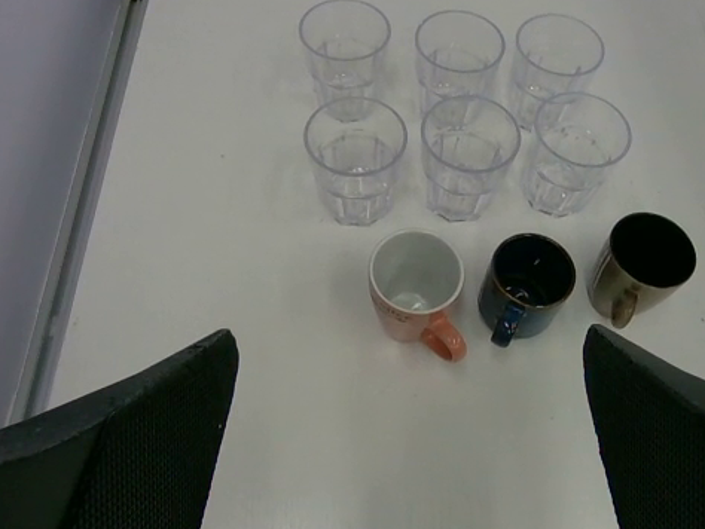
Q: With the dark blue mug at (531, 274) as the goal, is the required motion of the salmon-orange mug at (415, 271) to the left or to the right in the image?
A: Right
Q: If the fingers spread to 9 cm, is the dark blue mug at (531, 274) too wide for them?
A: No
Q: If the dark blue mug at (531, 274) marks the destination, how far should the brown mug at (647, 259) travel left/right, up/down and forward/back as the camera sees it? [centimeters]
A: Left: 9.6 cm, down: 1.2 cm, back: 0.2 cm
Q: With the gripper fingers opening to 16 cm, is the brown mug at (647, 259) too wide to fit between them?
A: No
